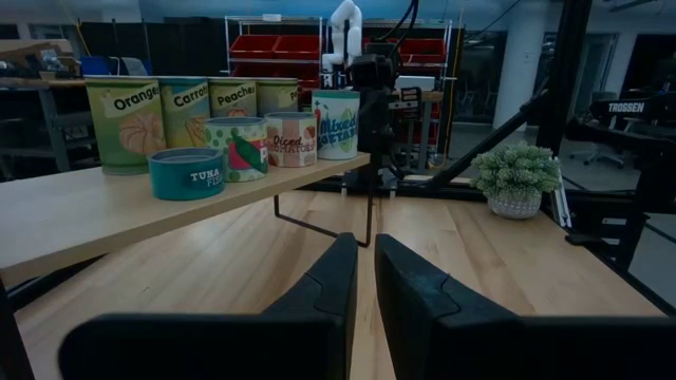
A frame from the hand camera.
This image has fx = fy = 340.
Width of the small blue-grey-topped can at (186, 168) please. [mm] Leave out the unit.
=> 60
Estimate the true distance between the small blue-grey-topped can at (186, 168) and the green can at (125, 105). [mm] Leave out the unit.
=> 119
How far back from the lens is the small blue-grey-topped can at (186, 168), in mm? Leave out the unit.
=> 288
